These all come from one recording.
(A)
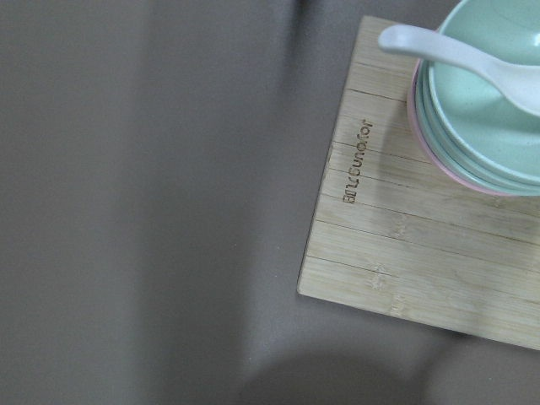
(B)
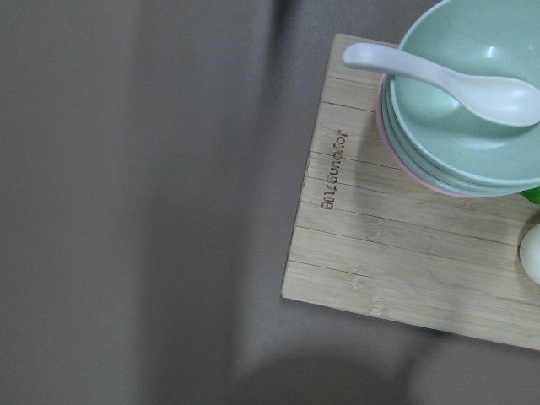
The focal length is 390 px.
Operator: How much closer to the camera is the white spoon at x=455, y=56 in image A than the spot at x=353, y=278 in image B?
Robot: 0.124 meters
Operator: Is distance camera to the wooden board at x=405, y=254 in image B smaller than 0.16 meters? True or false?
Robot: false
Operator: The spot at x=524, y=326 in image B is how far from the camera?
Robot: 0.339 meters
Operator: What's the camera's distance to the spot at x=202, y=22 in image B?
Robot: 0.361 meters
